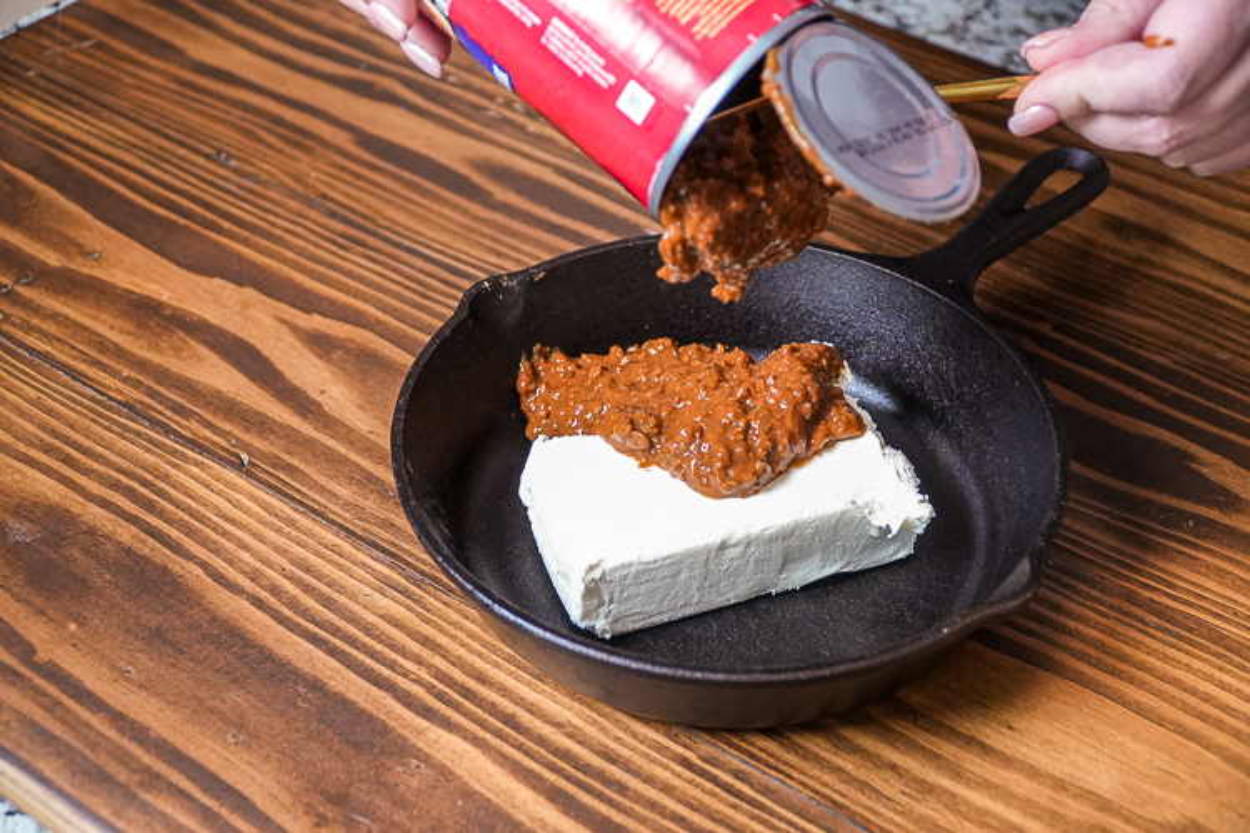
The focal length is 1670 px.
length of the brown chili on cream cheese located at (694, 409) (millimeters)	114
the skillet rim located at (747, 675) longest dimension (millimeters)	183
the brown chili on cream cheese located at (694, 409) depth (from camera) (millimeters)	542
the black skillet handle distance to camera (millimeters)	585
